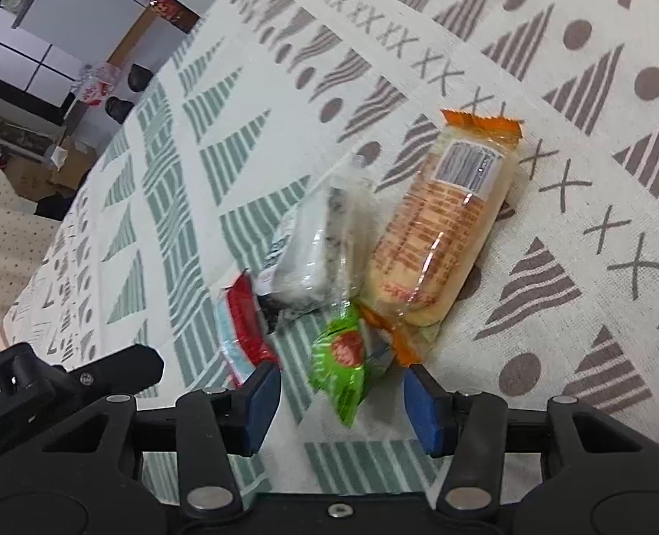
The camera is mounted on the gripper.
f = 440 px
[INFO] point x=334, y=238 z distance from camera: 0.193 m
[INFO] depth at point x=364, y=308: 0.181 m
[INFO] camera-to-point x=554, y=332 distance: 0.145 m
